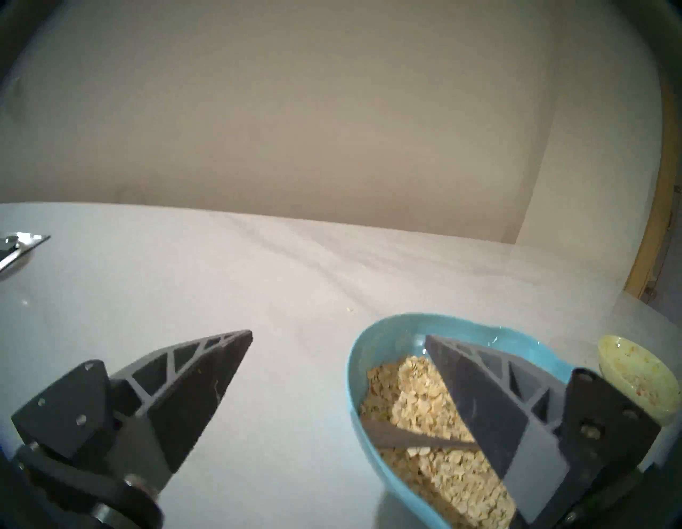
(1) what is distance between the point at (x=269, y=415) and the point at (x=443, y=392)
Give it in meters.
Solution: Taking depth into account, the point at (x=269, y=415) and the point at (x=443, y=392) are 0.151m apart.
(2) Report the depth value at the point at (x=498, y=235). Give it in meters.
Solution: From where the picture was taken, the point at (x=498, y=235) is about 1.263m away.
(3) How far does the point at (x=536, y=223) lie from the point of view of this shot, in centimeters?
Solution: In camera coordinates, the point at (x=536, y=223) has a depth of 121.6cm.
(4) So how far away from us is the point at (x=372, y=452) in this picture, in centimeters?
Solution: The estimated depth of the point at (x=372, y=452) from the camera is 13.4cm.
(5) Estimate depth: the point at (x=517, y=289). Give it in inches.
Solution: The z-distance from the camera to the point at (x=517, y=289) is 22.0in.
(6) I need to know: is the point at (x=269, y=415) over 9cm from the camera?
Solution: Yes
